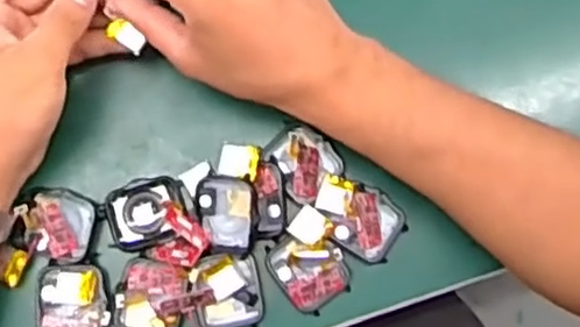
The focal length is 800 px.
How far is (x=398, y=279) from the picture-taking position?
46.3 centimetres

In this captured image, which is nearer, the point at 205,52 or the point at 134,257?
the point at 205,52

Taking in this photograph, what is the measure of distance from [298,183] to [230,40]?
0.360ft

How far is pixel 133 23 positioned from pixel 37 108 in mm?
67

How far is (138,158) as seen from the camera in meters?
0.470

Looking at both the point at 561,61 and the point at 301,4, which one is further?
the point at 561,61

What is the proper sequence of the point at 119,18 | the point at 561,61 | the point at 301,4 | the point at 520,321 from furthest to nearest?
the point at 520,321, the point at 561,61, the point at 119,18, the point at 301,4

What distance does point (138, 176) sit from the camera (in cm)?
46.8

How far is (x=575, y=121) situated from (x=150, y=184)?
25.7 cm

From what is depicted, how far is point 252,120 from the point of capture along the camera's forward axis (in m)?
0.480

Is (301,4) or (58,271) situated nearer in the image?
(301,4)

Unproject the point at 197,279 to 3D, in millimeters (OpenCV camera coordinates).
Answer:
(-51, 65, 450)

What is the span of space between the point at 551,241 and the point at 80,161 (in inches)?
10.46

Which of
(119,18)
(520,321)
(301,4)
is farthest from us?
(520,321)

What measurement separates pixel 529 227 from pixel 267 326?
0.156m

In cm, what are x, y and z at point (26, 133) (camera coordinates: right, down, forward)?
(-13.0, -1.5, 40.4)

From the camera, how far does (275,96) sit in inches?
16.30

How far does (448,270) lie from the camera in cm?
45.8

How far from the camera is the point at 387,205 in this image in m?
0.466

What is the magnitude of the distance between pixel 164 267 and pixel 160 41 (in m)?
0.127

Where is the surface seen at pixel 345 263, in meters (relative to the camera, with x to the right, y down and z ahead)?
(0.032, 0.058, 0.464)

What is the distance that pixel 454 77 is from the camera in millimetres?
494

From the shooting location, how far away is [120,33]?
43.8 cm
